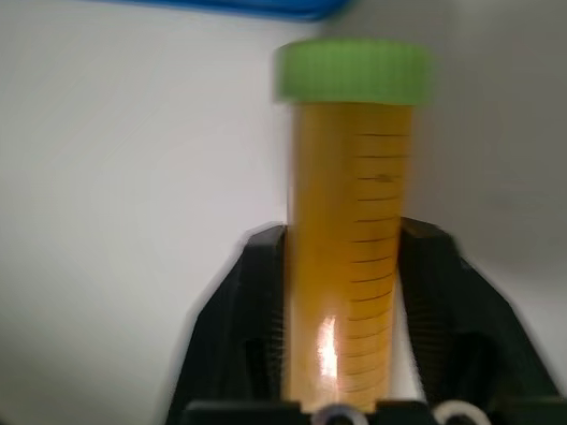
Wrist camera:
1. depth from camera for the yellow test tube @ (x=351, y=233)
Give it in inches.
roughly 4 in
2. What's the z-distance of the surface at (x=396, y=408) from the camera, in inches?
roughly 2 in
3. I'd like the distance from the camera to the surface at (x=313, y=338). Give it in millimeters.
roughly 101 mm
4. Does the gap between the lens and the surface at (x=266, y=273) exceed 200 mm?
nope
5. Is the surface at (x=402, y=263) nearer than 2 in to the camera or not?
nope
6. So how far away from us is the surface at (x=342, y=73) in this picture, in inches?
roughly 3 in
